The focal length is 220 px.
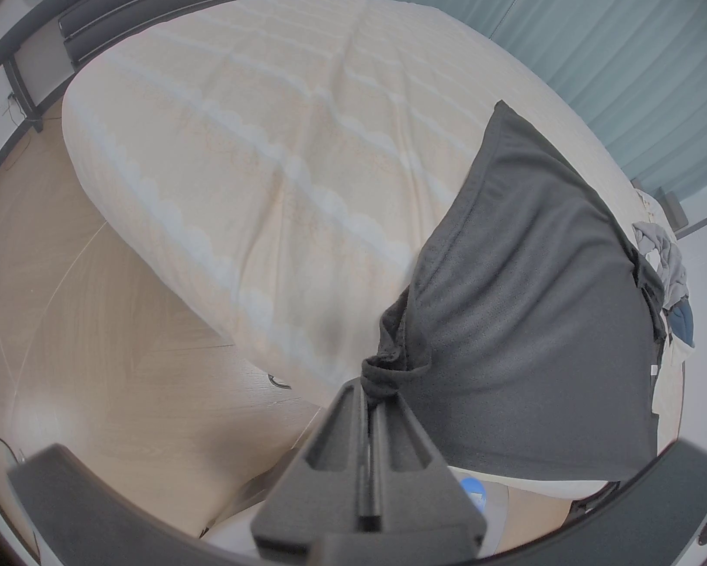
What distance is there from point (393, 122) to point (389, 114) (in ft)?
0.04

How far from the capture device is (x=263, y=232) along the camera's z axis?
116mm

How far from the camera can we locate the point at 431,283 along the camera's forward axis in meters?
0.12

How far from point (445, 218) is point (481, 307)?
0.07 meters

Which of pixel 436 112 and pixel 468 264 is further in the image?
pixel 436 112

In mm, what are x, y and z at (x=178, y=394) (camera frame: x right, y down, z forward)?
(-395, 255, 408)

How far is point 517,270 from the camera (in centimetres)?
14.3

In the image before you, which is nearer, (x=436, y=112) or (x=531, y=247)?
(x=531, y=247)

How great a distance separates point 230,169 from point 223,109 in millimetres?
65

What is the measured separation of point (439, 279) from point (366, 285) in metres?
0.04

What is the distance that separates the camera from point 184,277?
11.4 cm

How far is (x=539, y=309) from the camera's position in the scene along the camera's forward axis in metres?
0.15

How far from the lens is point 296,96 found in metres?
0.15

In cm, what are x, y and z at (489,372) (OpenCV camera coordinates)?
(8.5, 5.8, 12.4)

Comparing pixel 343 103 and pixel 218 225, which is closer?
pixel 218 225

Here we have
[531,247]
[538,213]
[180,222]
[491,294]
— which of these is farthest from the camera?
[538,213]

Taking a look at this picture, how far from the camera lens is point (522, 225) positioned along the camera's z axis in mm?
162

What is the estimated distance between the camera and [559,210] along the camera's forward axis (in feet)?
0.61

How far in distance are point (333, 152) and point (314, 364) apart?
0.441 ft

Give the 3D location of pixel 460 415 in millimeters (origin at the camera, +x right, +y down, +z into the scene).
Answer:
(67, 86, 124)

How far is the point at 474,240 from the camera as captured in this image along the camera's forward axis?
0.14 m

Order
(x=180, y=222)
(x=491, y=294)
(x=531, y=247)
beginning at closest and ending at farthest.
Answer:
1. (x=180, y=222)
2. (x=491, y=294)
3. (x=531, y=247)

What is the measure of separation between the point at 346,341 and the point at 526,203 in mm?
211
